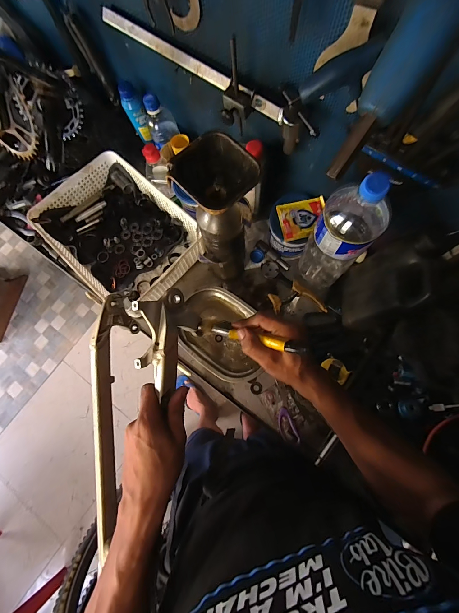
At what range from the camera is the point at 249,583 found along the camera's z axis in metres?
0.225

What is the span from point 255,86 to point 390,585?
590 millimetres

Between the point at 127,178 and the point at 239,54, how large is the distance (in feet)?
1.209

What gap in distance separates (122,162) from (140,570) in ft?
2.356

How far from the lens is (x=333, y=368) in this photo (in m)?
0.534

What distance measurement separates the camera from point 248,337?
1.190 ft

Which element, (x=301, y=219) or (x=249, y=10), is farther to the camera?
(x=301, y=219)

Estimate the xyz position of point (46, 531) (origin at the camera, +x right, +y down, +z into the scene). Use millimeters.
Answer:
(-855, 1046, 1269)

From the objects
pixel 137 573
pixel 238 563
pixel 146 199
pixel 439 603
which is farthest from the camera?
pixel 146 199

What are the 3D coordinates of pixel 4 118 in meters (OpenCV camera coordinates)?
(-0.349, -0.291, 0.422)

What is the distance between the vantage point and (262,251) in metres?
0.621

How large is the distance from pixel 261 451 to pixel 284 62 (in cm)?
64.1

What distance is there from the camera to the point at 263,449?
1.801ft

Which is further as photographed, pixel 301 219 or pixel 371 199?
pixel 301 219

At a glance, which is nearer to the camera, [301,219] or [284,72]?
[284,72]

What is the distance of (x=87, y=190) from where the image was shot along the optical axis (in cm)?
64.6

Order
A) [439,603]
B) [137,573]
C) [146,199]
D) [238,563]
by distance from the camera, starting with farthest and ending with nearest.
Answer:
[146,199] → [137,573] → [238,563] → [439,603]

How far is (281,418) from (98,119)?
80.5 cm

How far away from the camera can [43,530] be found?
1.272 meters

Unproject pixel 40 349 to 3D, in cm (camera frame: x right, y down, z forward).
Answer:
(-102.1, 23.0, 146.9)

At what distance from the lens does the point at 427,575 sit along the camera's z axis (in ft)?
0.635

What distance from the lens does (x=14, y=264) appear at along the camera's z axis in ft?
5.234

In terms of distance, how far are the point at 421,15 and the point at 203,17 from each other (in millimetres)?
416
